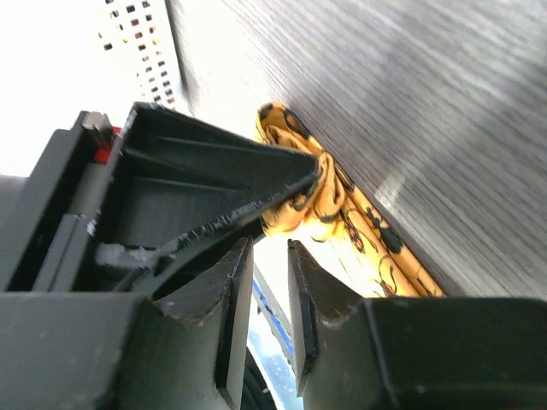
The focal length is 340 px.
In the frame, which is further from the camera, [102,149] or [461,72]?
[102,149]

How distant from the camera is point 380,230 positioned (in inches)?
5.47

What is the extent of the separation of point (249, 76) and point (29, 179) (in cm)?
13.2

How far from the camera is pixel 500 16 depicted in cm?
7.2

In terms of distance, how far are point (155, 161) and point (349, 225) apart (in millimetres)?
86

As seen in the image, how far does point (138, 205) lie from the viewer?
127 mm

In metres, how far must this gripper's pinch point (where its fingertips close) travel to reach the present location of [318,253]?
0.072

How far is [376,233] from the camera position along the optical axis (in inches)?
5.58

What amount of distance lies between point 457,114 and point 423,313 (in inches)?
2.91

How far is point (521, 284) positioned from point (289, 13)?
129 millimetres

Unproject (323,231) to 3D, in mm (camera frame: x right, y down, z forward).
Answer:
(22, 13, 155)

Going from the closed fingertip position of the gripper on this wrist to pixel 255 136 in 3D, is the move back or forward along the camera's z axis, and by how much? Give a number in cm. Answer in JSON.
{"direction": "forward", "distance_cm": 2.7}

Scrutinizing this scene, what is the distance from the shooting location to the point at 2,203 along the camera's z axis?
111 mm

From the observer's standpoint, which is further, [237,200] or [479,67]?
[237,200]

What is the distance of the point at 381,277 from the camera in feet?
0.461

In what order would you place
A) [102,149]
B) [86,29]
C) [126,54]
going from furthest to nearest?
[126,54], [86,29], [102,149]

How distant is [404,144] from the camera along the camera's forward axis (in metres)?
0.111

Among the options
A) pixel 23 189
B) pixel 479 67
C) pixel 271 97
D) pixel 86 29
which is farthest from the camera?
pixel 86 29

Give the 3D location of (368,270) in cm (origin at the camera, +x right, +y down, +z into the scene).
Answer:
(4.1, 2.9, 14.7)

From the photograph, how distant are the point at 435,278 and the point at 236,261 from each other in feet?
0.242

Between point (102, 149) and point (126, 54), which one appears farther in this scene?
point (126, 54)

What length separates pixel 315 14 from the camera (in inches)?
4.92

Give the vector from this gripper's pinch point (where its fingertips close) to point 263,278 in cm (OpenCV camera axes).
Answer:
(-1.0, 6.7, 23.7)

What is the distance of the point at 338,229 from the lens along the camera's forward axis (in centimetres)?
15.7

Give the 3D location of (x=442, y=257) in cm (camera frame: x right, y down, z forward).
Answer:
(5.8, 1.8, 11.5)

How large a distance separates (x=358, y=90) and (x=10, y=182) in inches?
5.09

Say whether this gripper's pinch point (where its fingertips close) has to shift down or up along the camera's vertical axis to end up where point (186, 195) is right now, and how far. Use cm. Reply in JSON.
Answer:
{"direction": "up", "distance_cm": 2.2}
